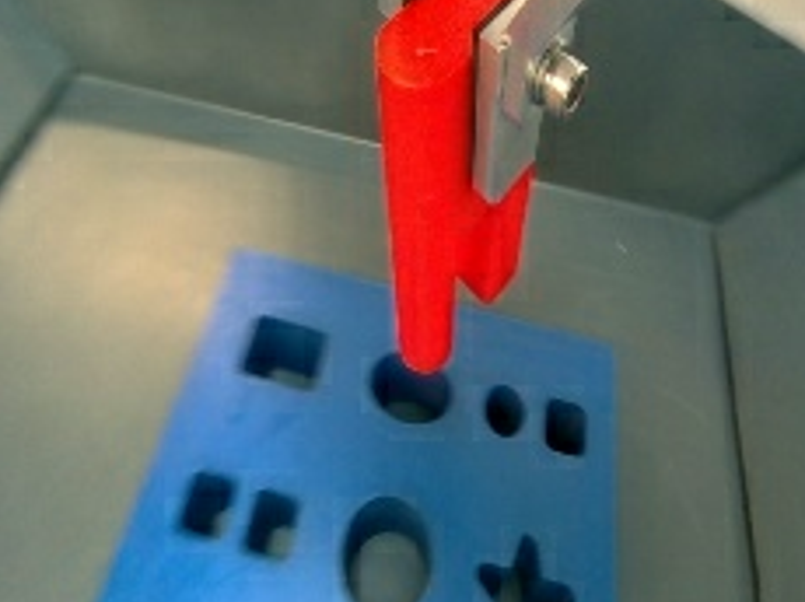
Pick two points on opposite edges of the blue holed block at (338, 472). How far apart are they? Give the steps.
True size ≈ 23.2 cm
Opposite edges: (152, 472), (614, 472)
Size in pixels = 614 - 152 = 462 px
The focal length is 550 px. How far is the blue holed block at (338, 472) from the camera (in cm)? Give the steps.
Depth = focal length · true size / size in pixels = 550 · 23.2 / 462 = 27.6 cm
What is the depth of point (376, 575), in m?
0.295
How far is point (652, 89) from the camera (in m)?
0.382
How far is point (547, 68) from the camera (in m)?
0.115
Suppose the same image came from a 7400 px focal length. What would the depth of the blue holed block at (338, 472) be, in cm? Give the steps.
Depth = focal length · true size / size in pixels = 7400 · 23.2 / 462 = 371.6 cm
